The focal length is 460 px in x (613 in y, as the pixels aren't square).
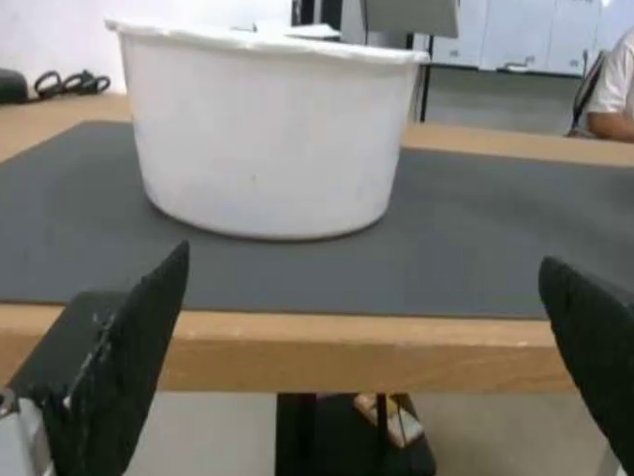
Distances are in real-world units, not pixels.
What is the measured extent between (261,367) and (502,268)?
178 mm

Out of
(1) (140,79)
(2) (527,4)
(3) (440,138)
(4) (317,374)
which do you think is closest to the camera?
(4) (317,374)

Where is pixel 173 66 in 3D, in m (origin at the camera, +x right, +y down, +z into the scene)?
(-0.081, -0.073, 0.263)

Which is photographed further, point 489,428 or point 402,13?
point 402,13

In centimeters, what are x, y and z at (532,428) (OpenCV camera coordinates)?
(71.0, 47.0, 144.0)

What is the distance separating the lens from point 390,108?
11.79 inches

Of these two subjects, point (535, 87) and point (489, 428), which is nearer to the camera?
point (489, 428)

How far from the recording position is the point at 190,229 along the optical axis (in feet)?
1.004

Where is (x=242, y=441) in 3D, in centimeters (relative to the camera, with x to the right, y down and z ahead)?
(-17.0, 35.0, 102.2)

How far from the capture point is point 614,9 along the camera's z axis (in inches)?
110.19

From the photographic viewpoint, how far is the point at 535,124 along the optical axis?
3.084 meters

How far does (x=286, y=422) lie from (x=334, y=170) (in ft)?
2.967

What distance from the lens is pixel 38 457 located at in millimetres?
73

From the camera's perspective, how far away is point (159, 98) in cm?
27.9

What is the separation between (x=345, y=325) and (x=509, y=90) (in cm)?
315.5

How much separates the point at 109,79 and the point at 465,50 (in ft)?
7.997

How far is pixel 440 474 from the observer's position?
1248 mm

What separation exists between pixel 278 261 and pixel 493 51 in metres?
2.874

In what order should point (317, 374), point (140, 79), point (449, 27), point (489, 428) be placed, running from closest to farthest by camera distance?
point (317, 374) → point (140, 79) → point (489, 428) → point (449, 27)

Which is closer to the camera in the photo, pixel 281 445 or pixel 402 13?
pixel 281 445

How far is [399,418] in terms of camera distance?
48.80 inches

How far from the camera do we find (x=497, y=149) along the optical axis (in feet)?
2.264

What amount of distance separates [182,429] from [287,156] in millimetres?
859
